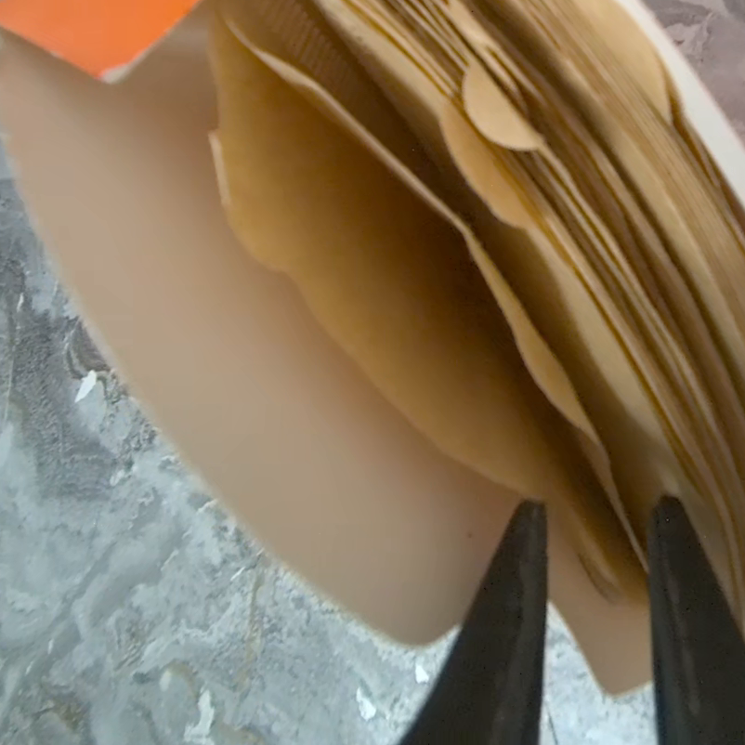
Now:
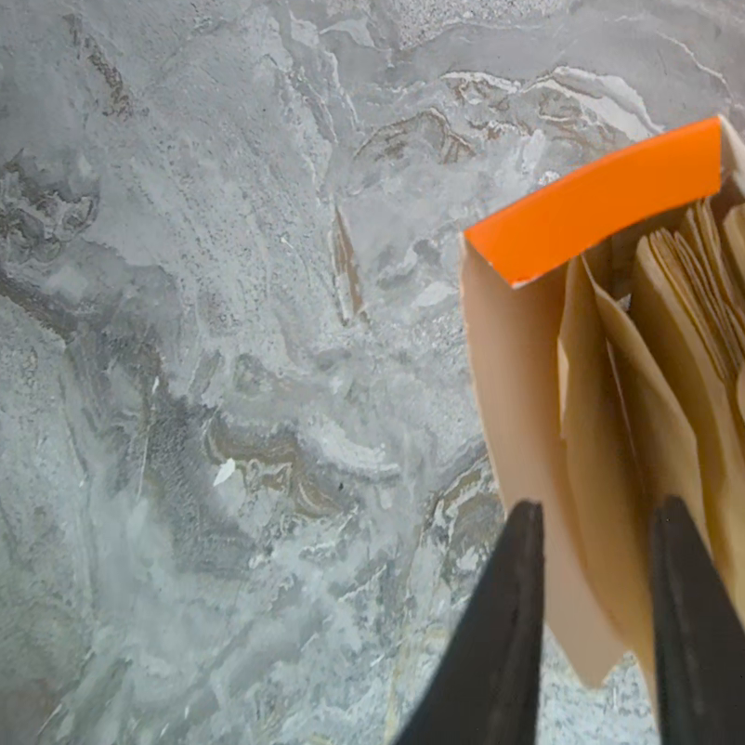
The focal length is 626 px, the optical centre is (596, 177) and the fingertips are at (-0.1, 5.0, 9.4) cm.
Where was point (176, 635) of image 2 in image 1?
[40, 566]
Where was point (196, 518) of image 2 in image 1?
[59, 439]
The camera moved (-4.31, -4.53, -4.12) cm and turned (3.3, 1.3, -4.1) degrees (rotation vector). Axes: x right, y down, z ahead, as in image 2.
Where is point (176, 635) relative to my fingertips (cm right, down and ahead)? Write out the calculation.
Same point in image 1: (40, 566)
Lens distortion: small
Corrected for the turn = (40, 566) rotated by (-3.3, -1.3, 4.1) degrees = (-37, 583)
Parallax in x = -37 - 176 = -213 px
Pixels from centre = -37 - 596 = -633 px
Depth = (focal length · move right - pixels from centre · move ahead) / parallax = (626 · (-4.31) - (-633) · (-4.12)) / (-213) = (-2698.06 - 2607.96) / (-213) = -5306.02 / (-213) = 24.9 cm
Right of the camera ≈ -16.6 cm
Down from the camera ≈ 17.2 cm
From the fingertips = (right, down, depth) - fingertips = (-16.6, 17.2, 24.9) - (-0.1, 5.0, 9.4) = (-16.5, 12.2, 15.5) cm
Between the fingers? no
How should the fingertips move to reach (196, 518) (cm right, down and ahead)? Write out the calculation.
Same point in image 1: (59, 439)
Lens distortion: small
Corrected for the turn = (59, 439) rotated by (-3.3, -1.3, 4.1) degrees = (0, 447)
Parallax in x = 0 - 196 = -196 px
Pixels from centre = 0 - 596 = -596 px
Depth = (focal length · move right - pixels from centre · move ahead) / parallax = (626 · (-4.31) - (-596) · (-4.12)) / (-196) = (-2698.06 - 2455.52) / (-196) = -5153.58 / (-196) = 26.3 cm
Right of the camera ≈ -16.8 cm
Down from the camera ≈ 13.5 cm
From the fingertips = (right, down, depth) - fingertips = (-16.8, 13.5, 26.3) - (-0.1, 5.0, 9.4) = (-16.7, 8.5, 16.9) cm
Between the fingers? no
